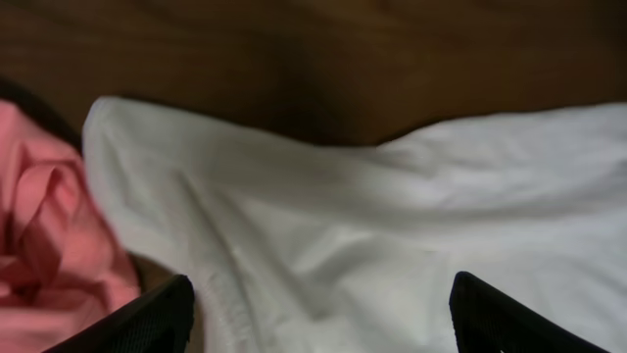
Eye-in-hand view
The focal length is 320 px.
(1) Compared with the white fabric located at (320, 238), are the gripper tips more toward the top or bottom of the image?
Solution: The gripper tips are closer to the bottom edge than the white fabric located at (320, 238).
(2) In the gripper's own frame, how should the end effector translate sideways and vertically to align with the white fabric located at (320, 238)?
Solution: It's 0.4 centimetres to the right and 6.8 centimetres down.
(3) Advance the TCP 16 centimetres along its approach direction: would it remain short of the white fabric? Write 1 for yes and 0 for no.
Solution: 0
